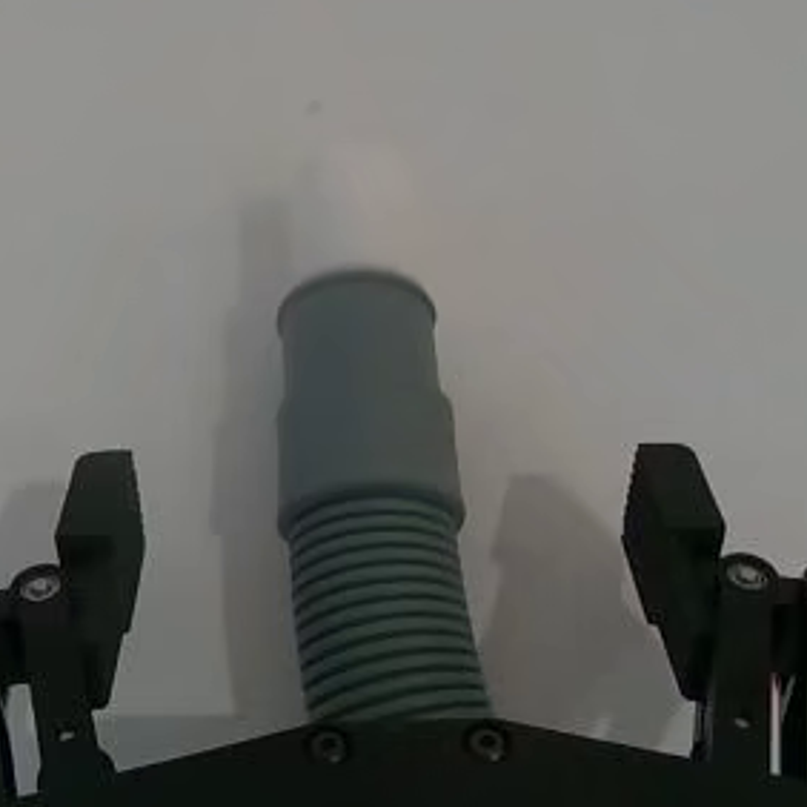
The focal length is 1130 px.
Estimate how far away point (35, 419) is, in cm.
19.2
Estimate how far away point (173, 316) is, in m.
0.202
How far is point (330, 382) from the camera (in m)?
0.167
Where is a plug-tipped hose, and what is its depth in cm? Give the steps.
Pixel: (379, 579)
Edge pixels: (280, 510), (459, 487)
Span in pixels = √((459 − 280)² + (510 − 487)²) = 180 px
Actual span ≈ 2.6 cm
Distance from the camera = focal length × actual span ÷ span in pixels = 1130 × 2.6 ÷ 180 = 16.3 cm
